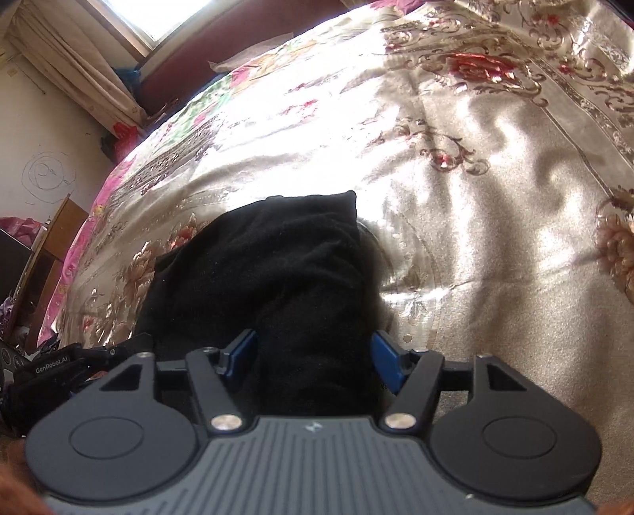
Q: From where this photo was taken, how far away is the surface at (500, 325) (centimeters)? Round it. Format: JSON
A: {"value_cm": 15}
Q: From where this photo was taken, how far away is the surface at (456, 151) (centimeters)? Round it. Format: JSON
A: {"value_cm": 24}
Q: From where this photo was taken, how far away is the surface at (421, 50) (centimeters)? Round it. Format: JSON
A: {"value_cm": 33}
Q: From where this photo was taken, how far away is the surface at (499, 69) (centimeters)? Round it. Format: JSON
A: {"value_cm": 25}
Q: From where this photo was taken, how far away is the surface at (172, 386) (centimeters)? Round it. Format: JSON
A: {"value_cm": 8}
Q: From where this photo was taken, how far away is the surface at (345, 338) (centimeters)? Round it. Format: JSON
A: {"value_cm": 15}
